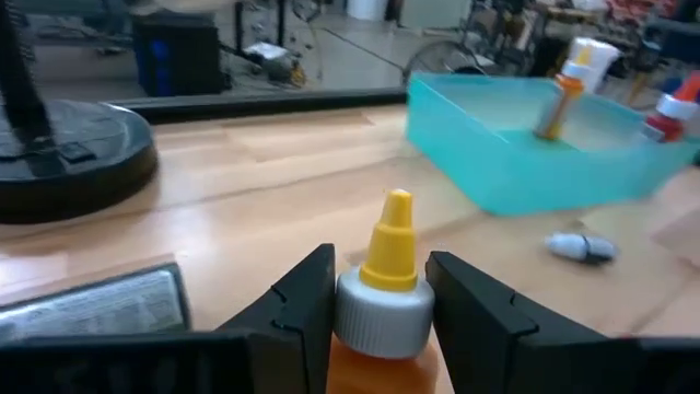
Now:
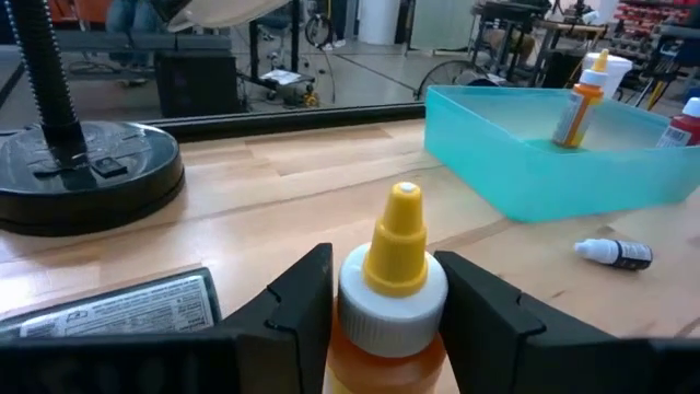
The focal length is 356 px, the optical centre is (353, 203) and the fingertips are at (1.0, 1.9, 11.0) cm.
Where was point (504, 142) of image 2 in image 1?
[485, 136]
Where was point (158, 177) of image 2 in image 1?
[129, 163]
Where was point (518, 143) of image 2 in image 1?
[498, 139]
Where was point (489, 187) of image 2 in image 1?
[467, 179]
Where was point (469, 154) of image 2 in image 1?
[449, 146]
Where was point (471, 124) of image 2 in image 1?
[453, 116]
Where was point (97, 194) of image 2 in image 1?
[65, 180]
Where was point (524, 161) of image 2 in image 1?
[502, 156]
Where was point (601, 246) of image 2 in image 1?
[569, 242]
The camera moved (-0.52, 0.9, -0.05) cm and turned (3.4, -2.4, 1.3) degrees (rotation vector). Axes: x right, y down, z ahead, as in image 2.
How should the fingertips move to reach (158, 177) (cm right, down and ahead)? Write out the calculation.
Match in image 1: (129, 163)
Lens distortion: small
With the camera's turn undone = (129, 163) rotated by (-3.4, 2.4, -1.3) degrees = (150, 190)
Disparity in y = 190 − 177 = 13 px
Pixels from centre = 190 − 203 = -13 px
Depth = (focal length × move down − pixels from centre × move ahead) ÷ disparity = (356 × 0.9 − (-13) × (-0.05)) ÷ 13 = (320.4 − 0.65) ÷ 13 = 319.75 ÷ 13 = 24.6 cm
Right of the camera ≈ -13.7 cm
Down from the camera ≈ -1.8 cm
Offset = (right, down, depth) − fingertips = (-13.7, -1.8, 24.6) − (1.0, 1.9, 11.0) = (-14.7, -3.7, 13.6) cm
Between the fingers? no
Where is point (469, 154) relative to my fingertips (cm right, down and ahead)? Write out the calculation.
Match in image 1: (449, 146)
Lens distortion: small, but the shift is too small to rely on once the turn is undone
Depth by eye ≈ 31.6 cm
Right of the camera = (x − centre x) × depth ÷ focal length = (469 − 353) × 31.6 ÷ 356 = 10.3 cm
Down from the camera = (y − centre y) × depth ÷ focal length = (154 − 203) × 31.6 ÷ 356 = -4.3 cm
Offset = (right, down, depth) − fingertips = (10.3, -4.3, 31.6) − (1.0, 1.9, 11.0) = (9.3, -6.2, 20.6) cm
Between the fingers? no
